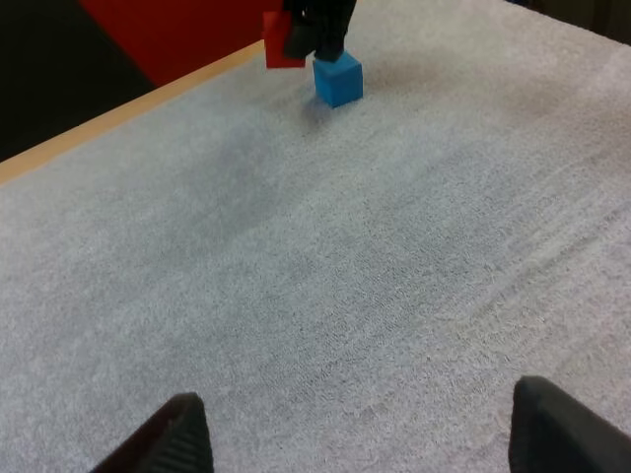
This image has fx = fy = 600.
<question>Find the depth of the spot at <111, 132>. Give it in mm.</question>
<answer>Looks like 670 mm.</answer>
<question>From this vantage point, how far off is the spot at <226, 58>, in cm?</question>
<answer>Somewhere near 75.8 cm.</answer>
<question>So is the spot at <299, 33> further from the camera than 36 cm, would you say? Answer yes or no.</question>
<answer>yes</answer>
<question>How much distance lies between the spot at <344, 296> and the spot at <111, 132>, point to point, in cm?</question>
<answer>Looks like 35.9 cm.</answer>
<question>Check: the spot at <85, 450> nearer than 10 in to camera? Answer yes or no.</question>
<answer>no</answer>
